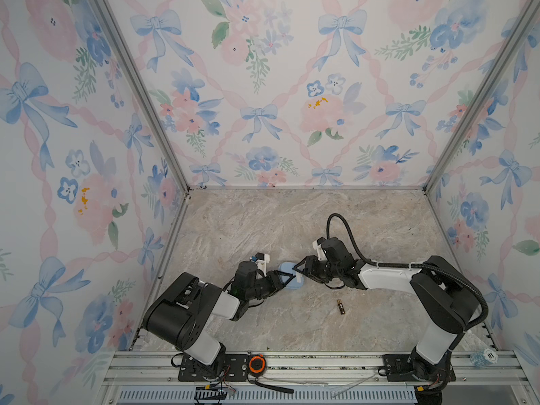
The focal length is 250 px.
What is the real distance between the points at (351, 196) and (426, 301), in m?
0.758
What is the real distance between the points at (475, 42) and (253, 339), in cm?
117.0
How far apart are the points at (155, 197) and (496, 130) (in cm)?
127.6
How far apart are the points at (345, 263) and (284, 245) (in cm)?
34.9
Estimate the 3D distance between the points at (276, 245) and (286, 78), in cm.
62.2
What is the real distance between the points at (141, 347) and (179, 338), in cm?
50.0
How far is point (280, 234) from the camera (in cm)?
107.3
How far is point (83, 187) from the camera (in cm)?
64.3
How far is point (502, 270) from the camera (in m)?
0.830
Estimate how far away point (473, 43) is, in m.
0.799
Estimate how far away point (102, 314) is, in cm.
72.7
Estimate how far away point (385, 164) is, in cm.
117.9
